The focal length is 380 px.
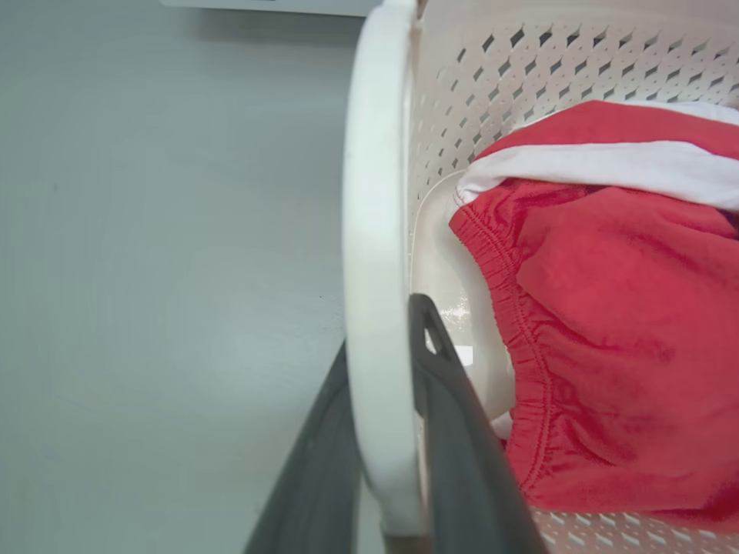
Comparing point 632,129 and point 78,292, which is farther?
point 78,292

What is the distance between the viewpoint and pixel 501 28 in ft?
0.467

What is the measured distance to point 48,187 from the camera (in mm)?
237

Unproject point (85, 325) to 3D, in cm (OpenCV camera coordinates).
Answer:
(-16.2, 2.8, 22.0)

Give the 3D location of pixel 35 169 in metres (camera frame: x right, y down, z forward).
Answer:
(-0.206, -0.066, 0.240)

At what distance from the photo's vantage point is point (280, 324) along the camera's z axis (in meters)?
0.223

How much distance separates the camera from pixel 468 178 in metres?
0.179

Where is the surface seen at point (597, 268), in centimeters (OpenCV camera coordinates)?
(8.8, -0.3, 13.9)

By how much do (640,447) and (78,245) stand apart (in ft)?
0.993

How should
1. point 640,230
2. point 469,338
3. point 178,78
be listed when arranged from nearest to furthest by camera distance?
point 640,230 → point 469,338 → point 178,78

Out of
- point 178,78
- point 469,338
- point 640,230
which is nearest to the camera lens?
point 640,230

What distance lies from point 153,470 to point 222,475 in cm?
3.7

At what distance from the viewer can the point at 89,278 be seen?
8.90 inches

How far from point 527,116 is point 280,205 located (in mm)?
149

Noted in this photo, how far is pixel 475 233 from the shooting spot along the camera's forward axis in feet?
0.588

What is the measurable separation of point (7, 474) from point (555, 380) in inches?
11.24

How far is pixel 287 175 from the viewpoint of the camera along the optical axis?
0.802ft

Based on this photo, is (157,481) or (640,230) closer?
(640,230)

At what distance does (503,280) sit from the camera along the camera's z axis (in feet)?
0.545

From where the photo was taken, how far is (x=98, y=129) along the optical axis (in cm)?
24.7

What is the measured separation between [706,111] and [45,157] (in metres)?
0.371

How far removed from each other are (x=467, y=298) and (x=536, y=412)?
66 mm
